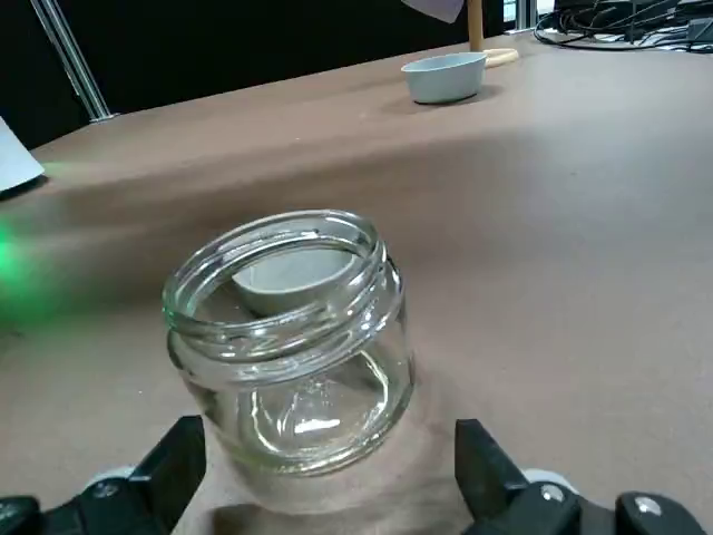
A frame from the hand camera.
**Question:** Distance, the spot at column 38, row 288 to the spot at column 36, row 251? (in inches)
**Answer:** 3.7 in

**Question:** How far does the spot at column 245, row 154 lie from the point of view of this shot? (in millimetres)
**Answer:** 552 mm

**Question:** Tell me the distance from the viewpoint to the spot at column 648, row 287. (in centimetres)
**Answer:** 20.5 cm

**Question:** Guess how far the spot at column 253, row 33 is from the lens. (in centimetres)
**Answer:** 104.5 cm

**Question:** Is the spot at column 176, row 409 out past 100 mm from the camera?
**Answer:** yes

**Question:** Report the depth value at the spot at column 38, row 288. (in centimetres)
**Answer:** 32.9 cm

